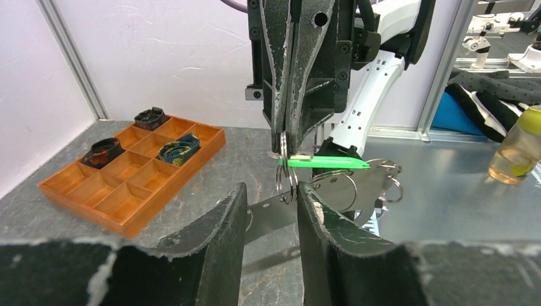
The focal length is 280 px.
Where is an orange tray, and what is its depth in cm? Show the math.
Position in the image: (117, 196)
Edges: (78, 214), (214, 127)
Size in pixels = √((214 - 78)² + (214 - 127)²) = 161 px
True size ≈ 36.1 cm
Depth = focal length · true size / size in pixels = 280 · 36.1 / 161 = 62.8 cm
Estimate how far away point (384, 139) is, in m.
0.765
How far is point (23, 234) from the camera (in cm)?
54.8
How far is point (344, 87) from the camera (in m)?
0.196
